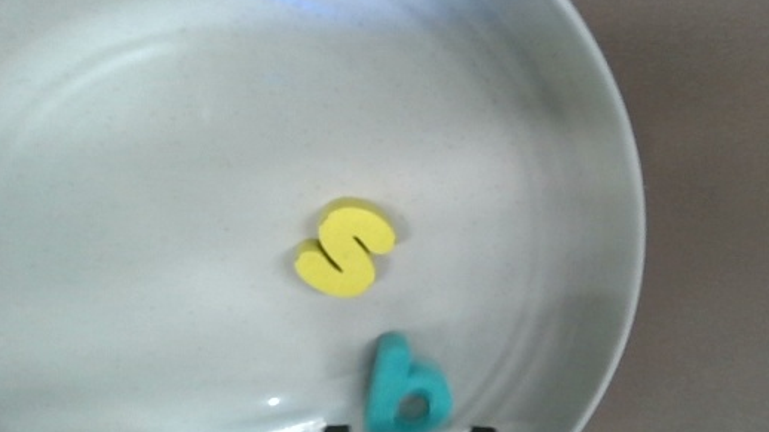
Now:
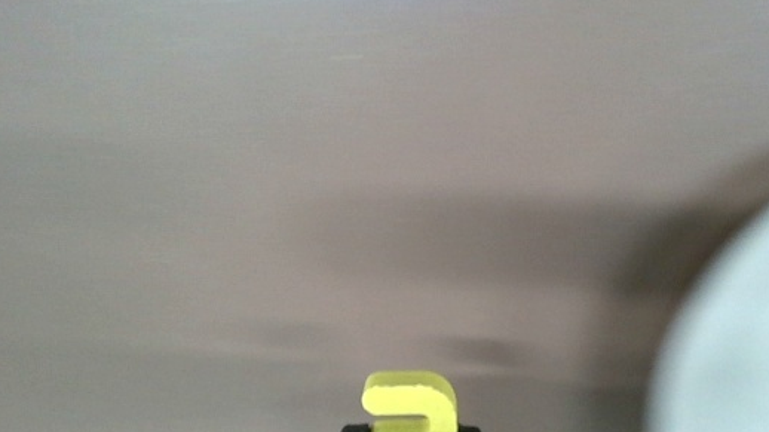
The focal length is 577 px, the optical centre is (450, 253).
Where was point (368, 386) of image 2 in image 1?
moved
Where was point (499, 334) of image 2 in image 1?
out of view
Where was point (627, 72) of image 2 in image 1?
out of view
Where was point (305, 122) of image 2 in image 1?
out of view
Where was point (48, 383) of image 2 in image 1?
out of view
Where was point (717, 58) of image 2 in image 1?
out of view
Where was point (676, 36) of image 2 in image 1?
out of view
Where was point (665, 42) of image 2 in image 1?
out of view
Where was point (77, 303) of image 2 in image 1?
out of view
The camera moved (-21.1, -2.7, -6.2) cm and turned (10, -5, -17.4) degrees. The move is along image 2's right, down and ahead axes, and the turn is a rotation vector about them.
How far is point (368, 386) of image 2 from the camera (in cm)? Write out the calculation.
Match in image 1: it moved, so can't triangulate
Depth ~ 14.9 cm
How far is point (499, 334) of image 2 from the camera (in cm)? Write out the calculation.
Match in image 1: out of view, so can't triangulate
Depth ~ 21.3 cm
